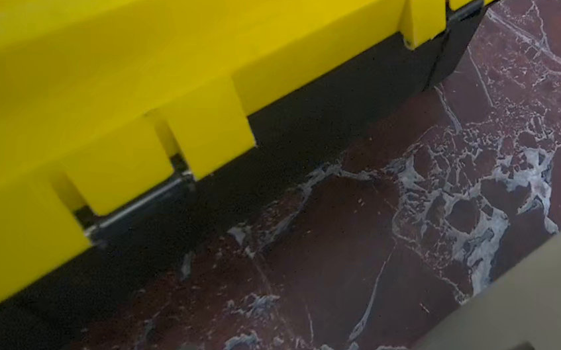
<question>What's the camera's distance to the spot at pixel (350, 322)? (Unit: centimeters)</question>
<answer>Approx. 26.3 cm</answer>
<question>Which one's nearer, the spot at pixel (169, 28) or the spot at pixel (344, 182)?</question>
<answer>The spot at pixel (169, 28)</answer>
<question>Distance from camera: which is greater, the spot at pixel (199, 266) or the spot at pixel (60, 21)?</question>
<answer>The spot at pixel (199, 266)</answer>
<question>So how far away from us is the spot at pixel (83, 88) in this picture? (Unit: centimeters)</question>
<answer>Approx. 12.8 cm</answer>
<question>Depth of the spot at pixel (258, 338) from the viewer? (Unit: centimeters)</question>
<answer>Approx. 26.2 cm</answer>
